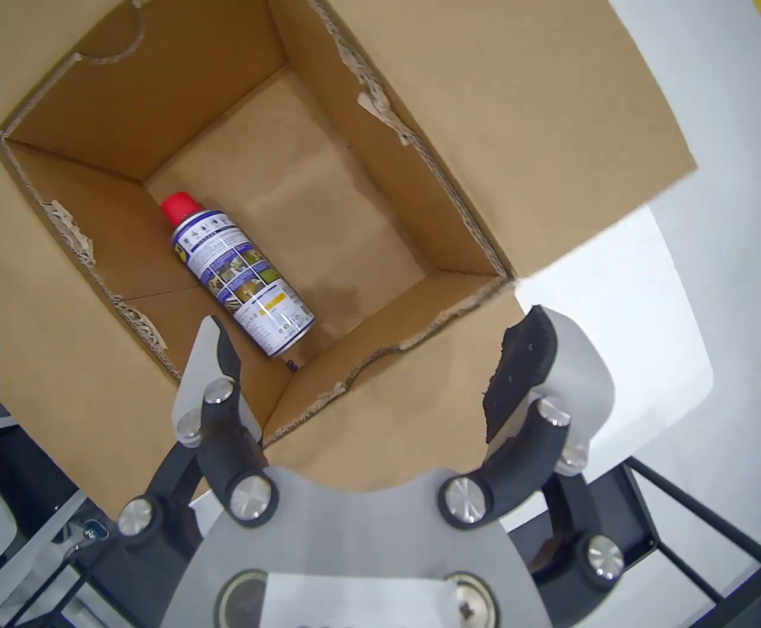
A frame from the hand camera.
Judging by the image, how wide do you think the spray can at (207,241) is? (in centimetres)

That'd be about 6.1 cm.

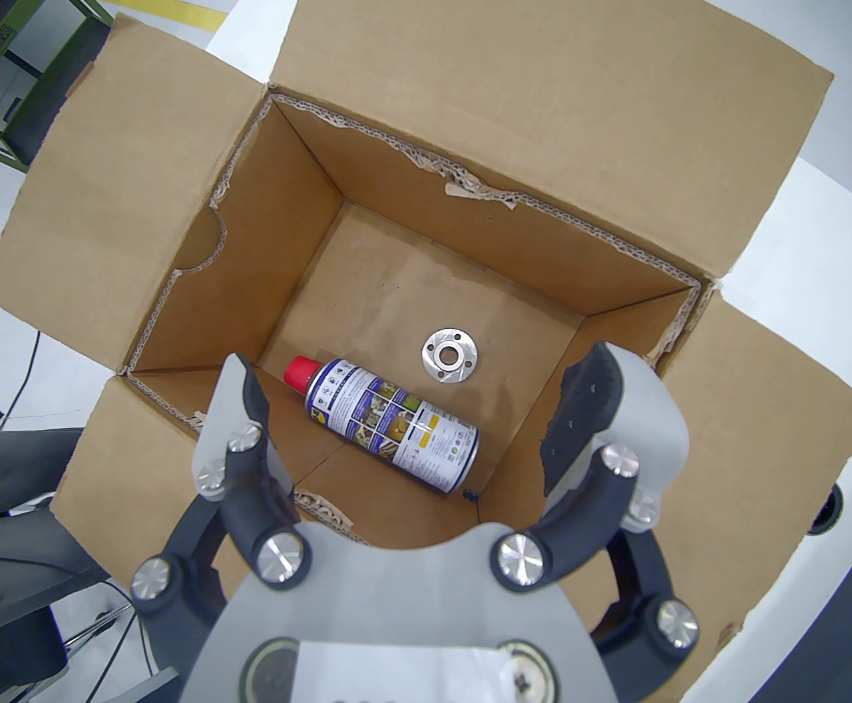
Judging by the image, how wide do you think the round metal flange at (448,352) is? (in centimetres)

That'd be about 5.8 cm.

